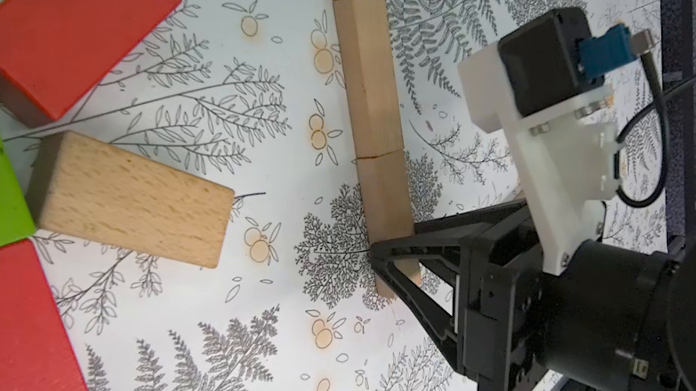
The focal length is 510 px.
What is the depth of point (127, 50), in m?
0.162
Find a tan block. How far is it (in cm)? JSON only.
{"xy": [133, 211], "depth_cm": 16.6}
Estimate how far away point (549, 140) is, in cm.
20.8
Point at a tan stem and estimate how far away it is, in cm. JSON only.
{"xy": [363, 23], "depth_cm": 25.3}
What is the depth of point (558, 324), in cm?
21.8
